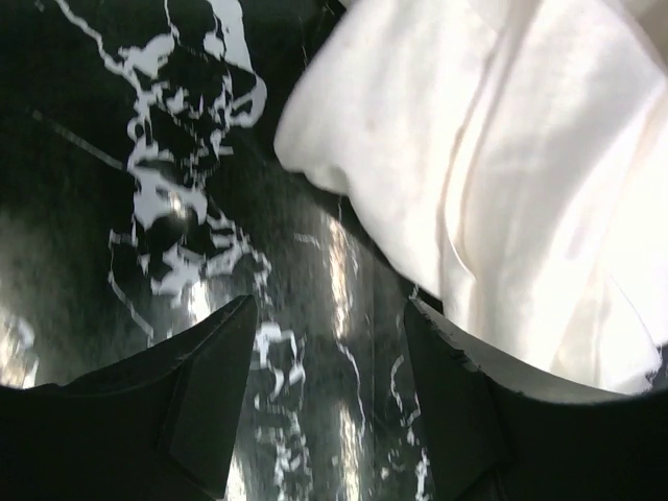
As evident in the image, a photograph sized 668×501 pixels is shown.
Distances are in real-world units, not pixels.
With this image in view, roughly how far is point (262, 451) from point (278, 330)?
7.1 centimetres

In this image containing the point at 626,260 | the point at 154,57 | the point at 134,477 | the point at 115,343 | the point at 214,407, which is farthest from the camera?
the point at 626,260

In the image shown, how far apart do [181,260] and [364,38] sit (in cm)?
11.5

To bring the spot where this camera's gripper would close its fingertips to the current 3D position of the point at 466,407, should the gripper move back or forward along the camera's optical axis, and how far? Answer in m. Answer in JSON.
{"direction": "back", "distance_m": 0.072}

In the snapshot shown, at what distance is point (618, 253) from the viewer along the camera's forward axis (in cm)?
19.7

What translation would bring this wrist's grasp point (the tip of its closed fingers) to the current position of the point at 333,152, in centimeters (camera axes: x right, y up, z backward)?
(0.1, 5.9, -1.1)

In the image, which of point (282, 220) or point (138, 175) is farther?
point (282, 220)

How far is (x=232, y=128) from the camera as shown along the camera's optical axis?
6.47 inches

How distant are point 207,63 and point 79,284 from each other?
97mm

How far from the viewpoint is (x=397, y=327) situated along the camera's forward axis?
24.2 centimetres

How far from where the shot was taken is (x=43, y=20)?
127 mm

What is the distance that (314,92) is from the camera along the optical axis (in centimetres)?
15.3

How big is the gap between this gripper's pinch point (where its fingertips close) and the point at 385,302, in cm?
8.8

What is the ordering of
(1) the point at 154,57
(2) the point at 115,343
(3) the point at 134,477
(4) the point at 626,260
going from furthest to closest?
(4) the point at 626,260 → (2) the point at 115,343 → (1) the point at 154,57 → (3) the point at 134,477

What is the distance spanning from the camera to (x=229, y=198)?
17.2 cm

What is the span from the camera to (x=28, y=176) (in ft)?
0.446

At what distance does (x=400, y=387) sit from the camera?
0.258 meters

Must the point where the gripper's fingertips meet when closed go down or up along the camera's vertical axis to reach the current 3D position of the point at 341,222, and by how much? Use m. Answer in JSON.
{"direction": "up", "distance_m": 0.035}

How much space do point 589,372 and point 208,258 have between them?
201mm

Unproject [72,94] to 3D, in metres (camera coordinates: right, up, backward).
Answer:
(-0.089, 0.054, -0.136)

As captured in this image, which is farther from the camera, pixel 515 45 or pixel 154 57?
pixel 515 45

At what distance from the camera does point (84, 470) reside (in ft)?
0.171

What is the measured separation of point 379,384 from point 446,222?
111 mm

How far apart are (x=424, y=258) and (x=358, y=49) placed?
10.1 cm

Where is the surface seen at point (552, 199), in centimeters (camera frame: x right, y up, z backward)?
(9.6, 2.4, -17.9)

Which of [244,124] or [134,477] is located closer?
[134,477]

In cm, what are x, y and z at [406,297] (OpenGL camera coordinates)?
(4.2, -2.6, -23.8)
